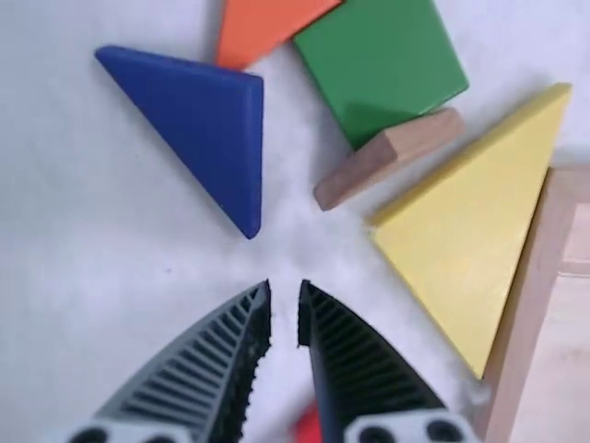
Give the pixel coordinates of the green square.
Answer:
[382,60]

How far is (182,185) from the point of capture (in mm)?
124

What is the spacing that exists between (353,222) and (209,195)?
0.045 m

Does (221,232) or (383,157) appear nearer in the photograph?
(383,157)

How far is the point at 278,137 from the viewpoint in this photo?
119 mm

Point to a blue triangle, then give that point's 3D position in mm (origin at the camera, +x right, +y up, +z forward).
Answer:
[198, 125], at (-22, 23, 109)

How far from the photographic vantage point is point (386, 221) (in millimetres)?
120

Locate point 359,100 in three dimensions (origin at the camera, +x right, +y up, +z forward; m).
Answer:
(0.020, 0.031, 0.112)

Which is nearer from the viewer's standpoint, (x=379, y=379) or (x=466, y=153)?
(x=379, y=379)

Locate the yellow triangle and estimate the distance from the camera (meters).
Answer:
[470,231], 0.121 meters

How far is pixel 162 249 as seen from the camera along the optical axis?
132 mm

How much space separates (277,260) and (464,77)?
0.243ft

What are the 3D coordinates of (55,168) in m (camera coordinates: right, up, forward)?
(-0.067, 0.014, 0.123)

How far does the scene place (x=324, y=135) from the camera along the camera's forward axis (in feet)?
0.393

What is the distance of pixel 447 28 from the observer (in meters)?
0.111

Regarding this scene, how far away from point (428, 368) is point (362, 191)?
71 mm

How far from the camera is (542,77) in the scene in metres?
0.114

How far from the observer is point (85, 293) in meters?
0.138

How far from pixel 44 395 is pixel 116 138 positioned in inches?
4.05

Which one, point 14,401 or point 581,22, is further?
point 14,401
